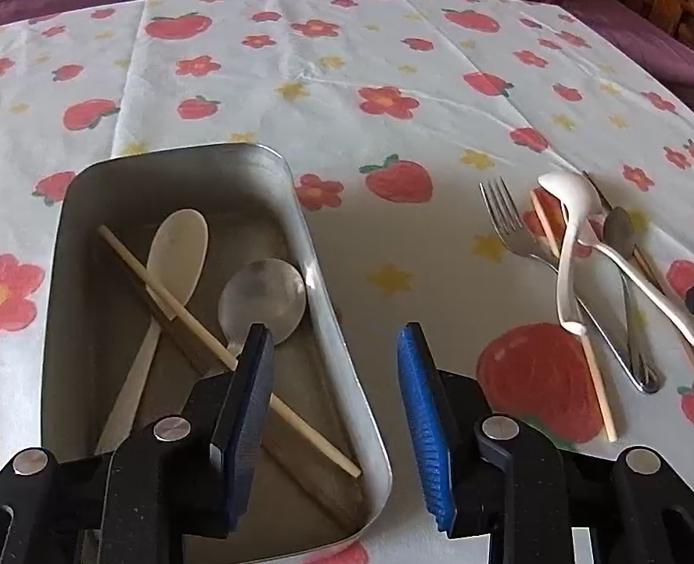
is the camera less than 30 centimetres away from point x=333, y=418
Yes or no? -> yes
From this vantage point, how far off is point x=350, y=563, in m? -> 0.179
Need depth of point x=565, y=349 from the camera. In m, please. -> 0.256
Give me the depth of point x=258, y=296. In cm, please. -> 23.6
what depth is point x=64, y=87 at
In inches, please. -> 14.8
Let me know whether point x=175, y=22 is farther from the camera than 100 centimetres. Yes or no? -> no
